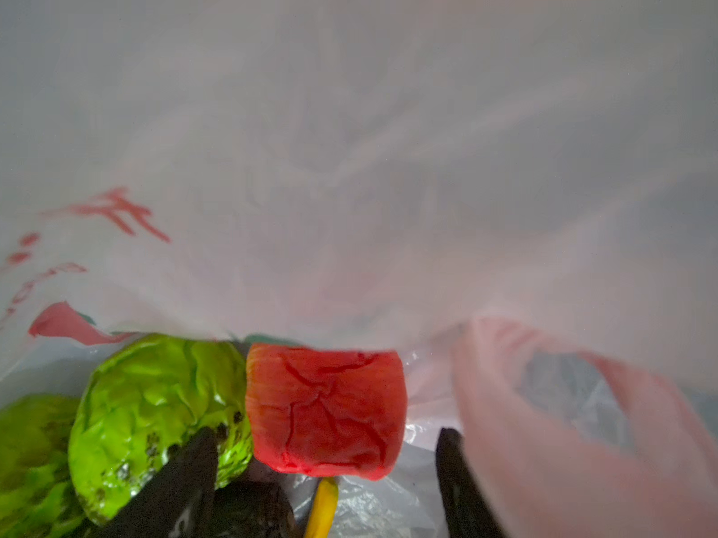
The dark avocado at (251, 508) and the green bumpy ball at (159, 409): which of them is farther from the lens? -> The dark avocado
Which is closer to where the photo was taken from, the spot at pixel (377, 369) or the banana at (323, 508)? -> The spot at pixel (377, 369)
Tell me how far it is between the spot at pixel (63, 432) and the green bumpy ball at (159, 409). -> 5.2 cm
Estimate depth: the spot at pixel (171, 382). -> 11.1 cm
